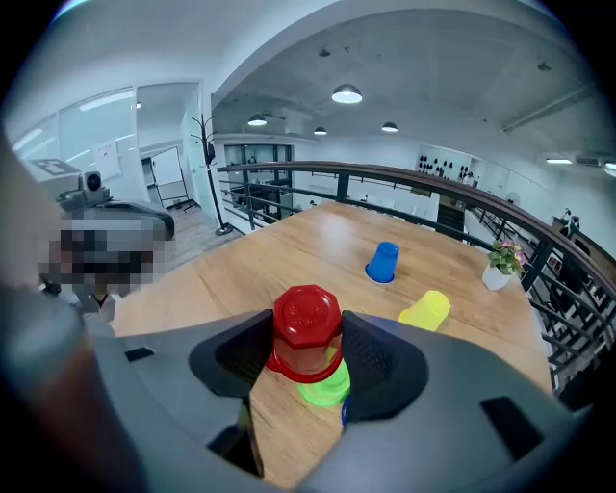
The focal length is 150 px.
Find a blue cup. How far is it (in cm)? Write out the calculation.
Location: (382, 262)
Edges: (370, 259), (396, 265)
Size in the image = sqrt((396 - 370)^2 + (265 - 259)^2) = 27 px
Physical size ≈ 5.7 cm
Depth = focal length * physical size / size in the image = 150 * 5.7 / 27 = 31.7 cm
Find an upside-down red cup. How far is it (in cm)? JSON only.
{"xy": [305, 332], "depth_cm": 8.2}
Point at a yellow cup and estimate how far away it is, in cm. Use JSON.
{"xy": [424, 310], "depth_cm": 17.4}
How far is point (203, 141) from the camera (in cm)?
144.4
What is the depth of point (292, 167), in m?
1.07
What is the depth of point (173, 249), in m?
1.76
